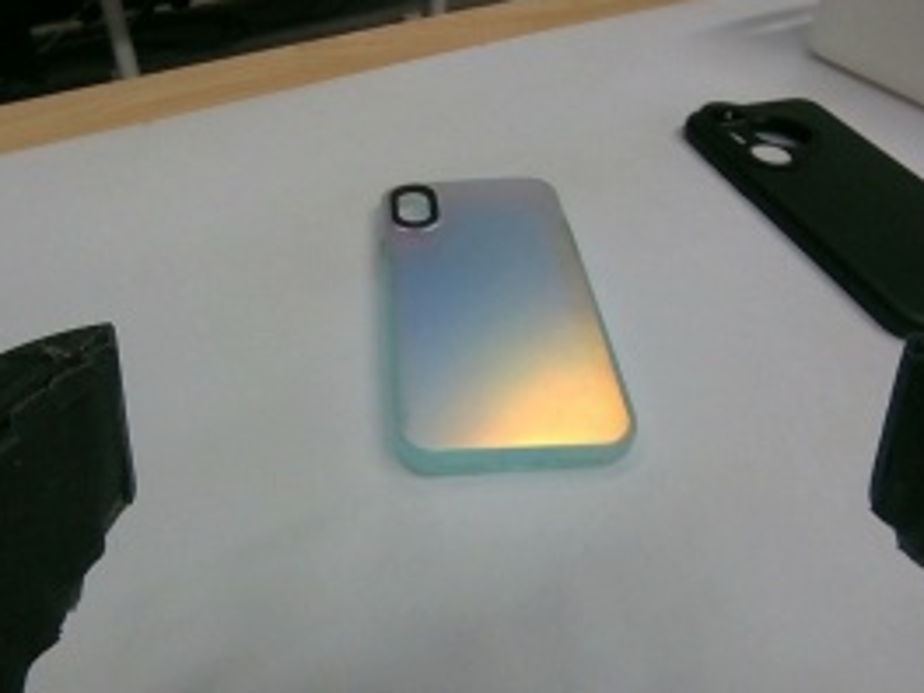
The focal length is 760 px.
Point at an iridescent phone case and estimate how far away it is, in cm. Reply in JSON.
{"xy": [495, 327], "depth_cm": 26.5}
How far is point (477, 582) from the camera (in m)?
0.204
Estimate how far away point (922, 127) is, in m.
0.390
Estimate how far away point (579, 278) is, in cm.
28.6
